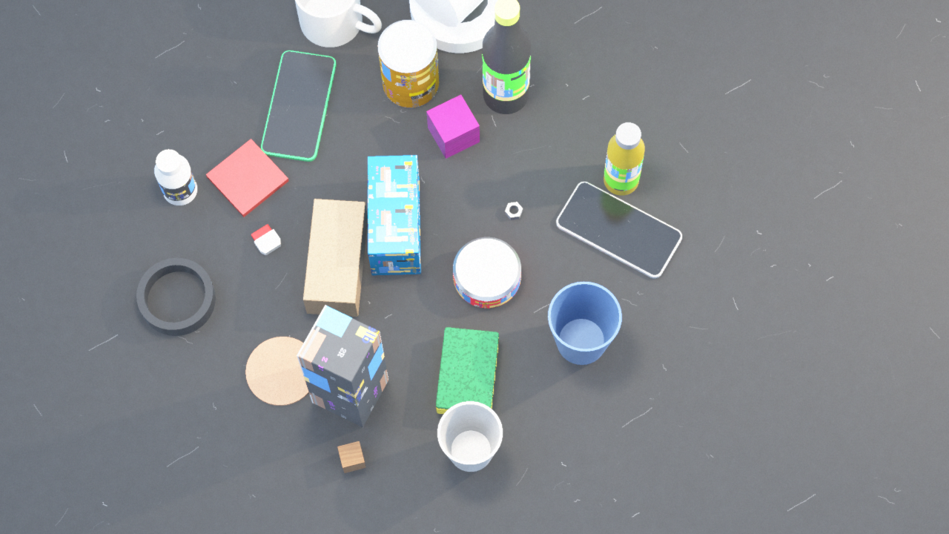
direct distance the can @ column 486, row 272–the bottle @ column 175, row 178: 0.4 metres
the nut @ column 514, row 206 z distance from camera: 2.3 metres
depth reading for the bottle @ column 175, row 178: 2.3 metres
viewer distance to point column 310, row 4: 2.5 metres
